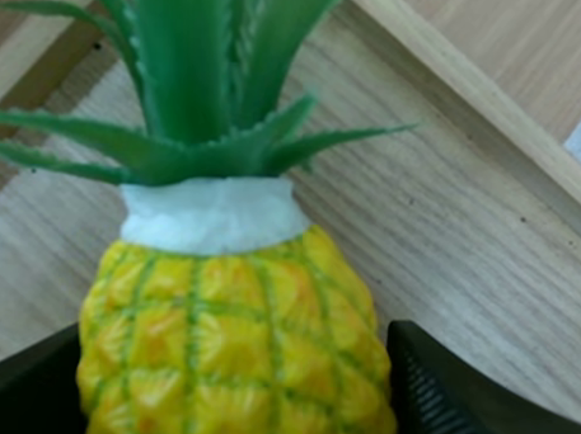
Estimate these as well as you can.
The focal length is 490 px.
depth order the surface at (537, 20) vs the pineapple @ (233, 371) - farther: the surface at (537, 20)
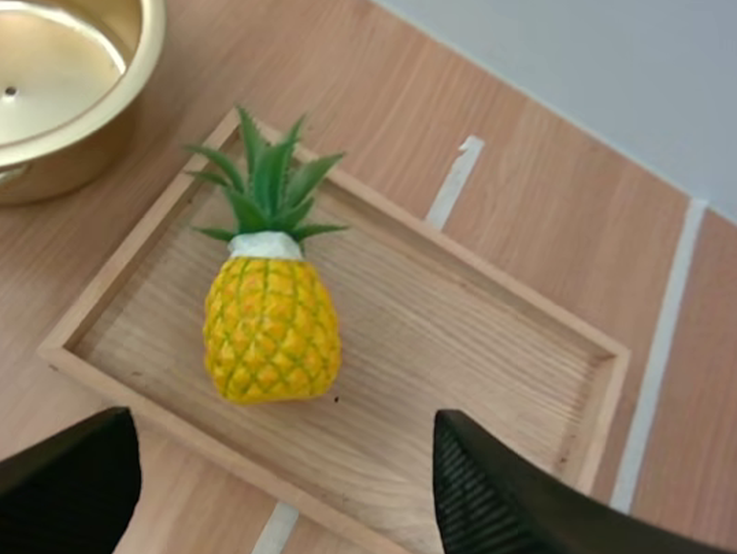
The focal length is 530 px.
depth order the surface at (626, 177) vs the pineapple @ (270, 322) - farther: the surface at (626, 177)
